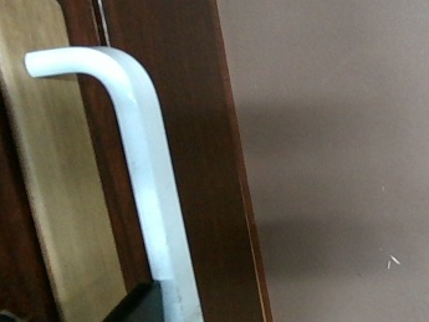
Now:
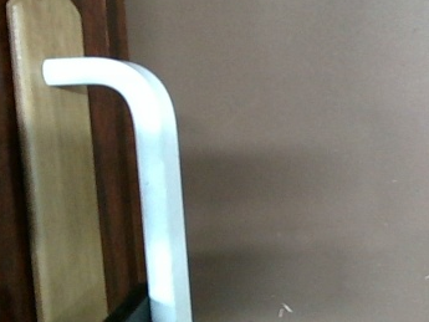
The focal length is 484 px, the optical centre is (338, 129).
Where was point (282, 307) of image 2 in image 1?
[390, 259]
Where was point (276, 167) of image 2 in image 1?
[377, 121]
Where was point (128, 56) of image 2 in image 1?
[219, 19]
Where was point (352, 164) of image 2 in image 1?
out of view
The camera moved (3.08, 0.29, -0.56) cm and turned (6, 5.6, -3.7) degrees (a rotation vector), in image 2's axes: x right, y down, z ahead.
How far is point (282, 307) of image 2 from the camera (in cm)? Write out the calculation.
Same point in image 1: (390, 259)
Lens distortion: small
Corrected for the turn = (390, 259) rotated by (-6, -5.6, 3.7) degrees = (333, 316)
Parallax in x = 333 - 282 = 51 px
Pixels from centre = 333 - 338 = -5 px
Depth = (focal length * move right - pixels from centre * move ahead) / parallax = (484 * 3.08 - (-5) * (-0.56)) / 51 = (1490.72 - 2.8) / 51 = 1487.92 / 51 = 29.2 cm
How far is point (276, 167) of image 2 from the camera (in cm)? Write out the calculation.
Same point in image 1: (377, 121)
Lens distortion: small
Corrected for the turn = (377, 121) rotated by (-6, -5.6, 3.7) degrees = (328, 173)
Parallax in x = 328 - 276 = 52 px
Pixels from centre = 328 - 338 = -10 px
Depth = (focal length * move right - pixels from centre * move ahead) / parallax = (484 * 3.08 - (-10) * (-0.56)) / 52 = (1490.72 - 5.6) / 52 = 1485.12 / 52 = 28.6 cm
